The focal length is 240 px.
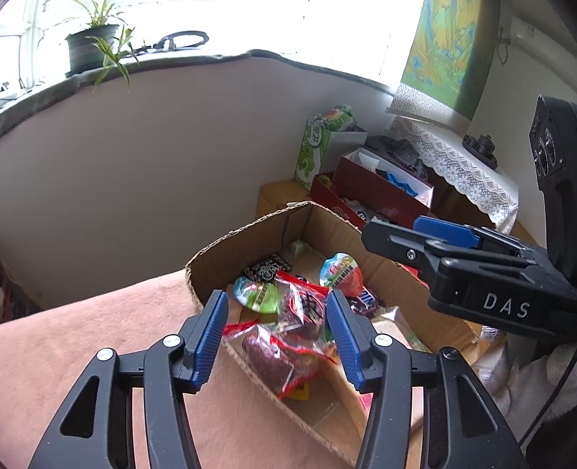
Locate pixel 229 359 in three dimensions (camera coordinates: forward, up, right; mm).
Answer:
(188, -113, -53)

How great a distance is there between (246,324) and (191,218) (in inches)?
25.24

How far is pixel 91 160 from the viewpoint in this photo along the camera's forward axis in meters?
0.406

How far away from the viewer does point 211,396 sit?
0.527 ft

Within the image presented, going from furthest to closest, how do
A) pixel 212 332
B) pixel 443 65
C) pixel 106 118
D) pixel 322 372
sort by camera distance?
pixel 443 65 > pixel 106 118 > pixel 322 372 > pixel 212 332

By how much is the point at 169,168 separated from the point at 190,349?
2.024 ft

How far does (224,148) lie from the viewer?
2.083 ft

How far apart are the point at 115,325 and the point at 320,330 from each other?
198 millimetres

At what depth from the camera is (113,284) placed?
0.688 metres

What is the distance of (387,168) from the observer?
0.753m

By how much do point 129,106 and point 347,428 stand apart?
665mm

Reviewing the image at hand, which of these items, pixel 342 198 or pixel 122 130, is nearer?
pixel 122 130

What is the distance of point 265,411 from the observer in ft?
0.526

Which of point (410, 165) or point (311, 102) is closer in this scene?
point (311, 102)

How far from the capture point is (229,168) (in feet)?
2.283

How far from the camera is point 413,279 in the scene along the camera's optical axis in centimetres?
21.6

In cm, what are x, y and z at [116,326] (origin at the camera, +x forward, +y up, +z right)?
(17.6, -9.3, -17.1)

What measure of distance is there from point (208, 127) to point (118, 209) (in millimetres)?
345

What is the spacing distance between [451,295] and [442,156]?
41.05 inches

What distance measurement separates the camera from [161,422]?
40 millimetres

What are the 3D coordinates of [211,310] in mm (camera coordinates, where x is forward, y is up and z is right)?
(96, -33, -34)

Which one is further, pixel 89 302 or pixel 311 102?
pixel 311 102

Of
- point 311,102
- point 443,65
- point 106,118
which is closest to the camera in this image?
point 106,118
